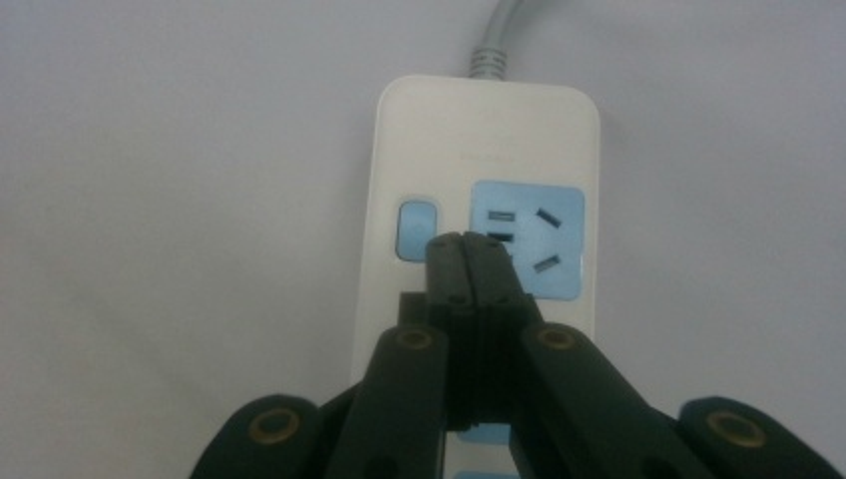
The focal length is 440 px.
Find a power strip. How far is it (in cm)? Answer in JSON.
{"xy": [485, 164], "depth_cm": 13.5}
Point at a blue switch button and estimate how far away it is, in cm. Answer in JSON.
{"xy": [418, 212], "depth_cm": 13.2}
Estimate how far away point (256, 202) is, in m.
0.162
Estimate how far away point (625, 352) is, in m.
0.156
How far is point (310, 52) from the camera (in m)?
0.170
